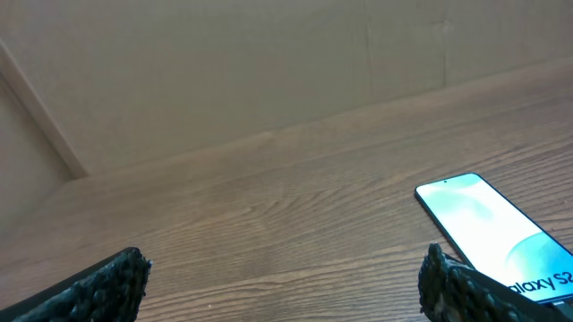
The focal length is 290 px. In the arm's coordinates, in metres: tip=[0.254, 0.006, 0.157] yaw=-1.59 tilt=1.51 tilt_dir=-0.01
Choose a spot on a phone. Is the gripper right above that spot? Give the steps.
Phone: at (502, 244)
Where the gripper would land: below the picture
Error right in the picture ≈ 0.162 m
Error up in the picture ≈ 0.122 m
Picture right, in the arm's axes = (cos(yaw), sin(yaw)) = (cos(-1.59), sin(-1.59)) = (-0.019, -1.000)
Picture up, in the arm's axes = (-sin(yaw), cos(yaw)) = (1.000, -0.019)
Move = error right × picture right + error up × picture up = 0.162 × (-0.019, -1.000) + 0.122 × (1.000, -0.019) = (0.119, -0.164) m
New position = tip + move = (0.254, 0.006) + (0.119, -0.164) = (0.373, -0.158) m
Length of the move = √(0.119² + (-0.164)²) = 0.203 m
Lined up (within 0.02 m)? 0.203 ≥ 0.02, so no
